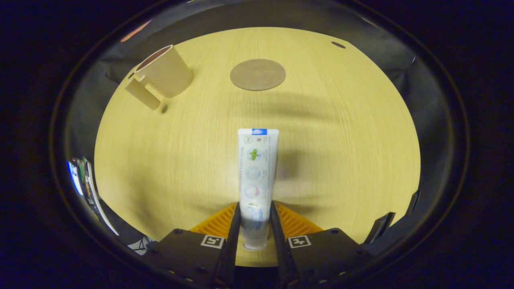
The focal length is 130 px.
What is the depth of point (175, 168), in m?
0.15
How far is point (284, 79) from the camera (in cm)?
17.4
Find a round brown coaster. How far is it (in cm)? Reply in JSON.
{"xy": [257, 74], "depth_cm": 18.1}
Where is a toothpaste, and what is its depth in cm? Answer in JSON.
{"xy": [255, 176], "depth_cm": 10.8}
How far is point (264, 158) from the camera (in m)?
0.11
